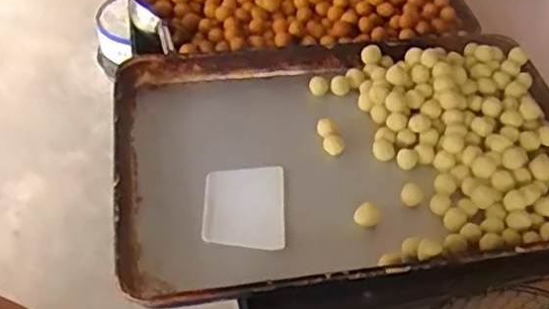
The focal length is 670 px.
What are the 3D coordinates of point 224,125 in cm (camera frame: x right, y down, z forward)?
(-6.8, -4.0, 93.6)

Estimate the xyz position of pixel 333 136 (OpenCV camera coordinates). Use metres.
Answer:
(0.081, -0.025, 0.915)

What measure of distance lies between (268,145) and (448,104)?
0.873 feet

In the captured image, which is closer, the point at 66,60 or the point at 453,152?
the point at 453,152

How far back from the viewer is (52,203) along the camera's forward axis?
2088 mm

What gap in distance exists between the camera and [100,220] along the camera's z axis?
2.06 m

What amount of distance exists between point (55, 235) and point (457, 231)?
1545 millimetres

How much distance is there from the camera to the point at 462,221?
0.81 metres

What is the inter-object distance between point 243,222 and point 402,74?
0.35 meters

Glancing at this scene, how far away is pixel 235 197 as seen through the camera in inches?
32.80

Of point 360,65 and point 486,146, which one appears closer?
point 486,146

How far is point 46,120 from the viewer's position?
228.6 centimetres

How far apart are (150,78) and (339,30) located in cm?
37.9

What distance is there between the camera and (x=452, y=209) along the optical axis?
0.82 m

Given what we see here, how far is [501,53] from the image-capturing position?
3.319 ft

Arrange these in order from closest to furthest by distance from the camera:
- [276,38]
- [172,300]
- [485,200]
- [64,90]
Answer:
[172,300] → [485,200] → [276,38] → [64,90]

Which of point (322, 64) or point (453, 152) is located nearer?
point (453, 152)

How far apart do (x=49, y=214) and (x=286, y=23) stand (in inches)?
46.99

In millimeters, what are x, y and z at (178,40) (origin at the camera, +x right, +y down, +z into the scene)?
(-161, -192, 1154)

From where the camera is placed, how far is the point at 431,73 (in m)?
0.96

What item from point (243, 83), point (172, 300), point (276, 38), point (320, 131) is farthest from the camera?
point (276, 38)

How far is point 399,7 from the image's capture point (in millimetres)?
1239

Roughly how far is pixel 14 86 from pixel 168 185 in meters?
1.77
